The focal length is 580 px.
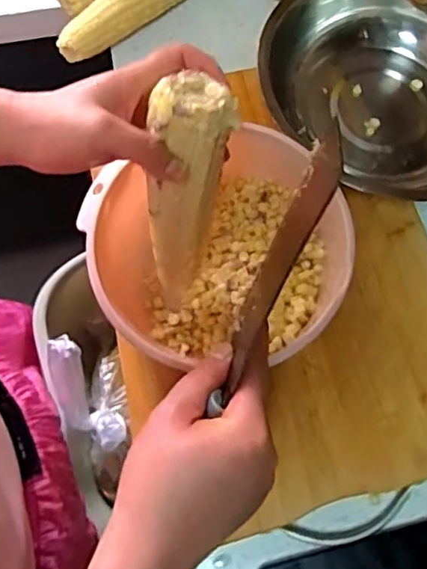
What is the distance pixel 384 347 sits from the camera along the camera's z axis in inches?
20.51

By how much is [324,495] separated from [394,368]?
0.12 m

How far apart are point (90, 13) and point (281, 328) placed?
0.39m

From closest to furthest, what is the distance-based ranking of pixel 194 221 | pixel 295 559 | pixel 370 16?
pixel 194 221 < pixel 295 559 < pixel 370 16

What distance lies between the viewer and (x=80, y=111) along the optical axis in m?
0.34

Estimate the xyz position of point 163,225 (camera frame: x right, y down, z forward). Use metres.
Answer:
(-0.035, -0.046, 0.424)

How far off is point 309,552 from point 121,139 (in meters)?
0.35

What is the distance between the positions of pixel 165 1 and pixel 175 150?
329 millimetres

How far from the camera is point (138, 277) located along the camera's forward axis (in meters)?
0.52

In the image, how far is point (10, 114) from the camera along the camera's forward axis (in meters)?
0.34

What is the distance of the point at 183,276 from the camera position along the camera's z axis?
18.65 inches

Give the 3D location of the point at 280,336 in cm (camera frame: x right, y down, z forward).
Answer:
(5.7, 3.8, 48.6)

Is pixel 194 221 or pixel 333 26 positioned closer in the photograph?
pixel 194 221

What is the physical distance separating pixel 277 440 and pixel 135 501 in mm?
199

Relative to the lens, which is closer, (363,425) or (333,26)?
(363,425)

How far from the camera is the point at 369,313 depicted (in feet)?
1.72

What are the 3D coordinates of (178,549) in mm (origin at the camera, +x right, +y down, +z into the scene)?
(-15, 126, 322)

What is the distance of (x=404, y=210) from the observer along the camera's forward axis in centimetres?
53.5

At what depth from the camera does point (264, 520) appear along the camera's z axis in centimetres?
48.6

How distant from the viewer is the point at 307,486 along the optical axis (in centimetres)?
49.0

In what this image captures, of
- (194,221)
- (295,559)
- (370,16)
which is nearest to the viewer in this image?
(194,221)
